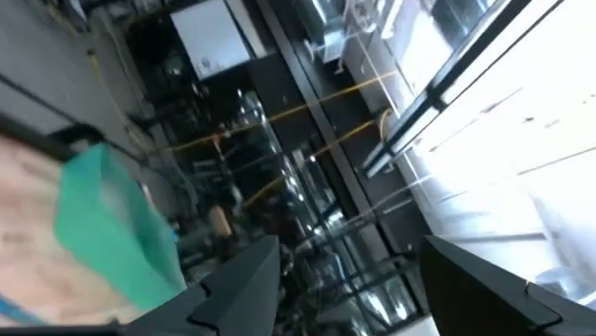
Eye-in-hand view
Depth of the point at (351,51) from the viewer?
477.5 cm, roughly.

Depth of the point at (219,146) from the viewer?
437.1 cm, roughly.

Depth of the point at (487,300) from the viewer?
6.9 cm, roughly.

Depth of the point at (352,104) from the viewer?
485.8 cm, roughly.

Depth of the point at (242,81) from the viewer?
465.1 cm, roughly.

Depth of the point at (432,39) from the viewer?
335.2 cm, roughly.

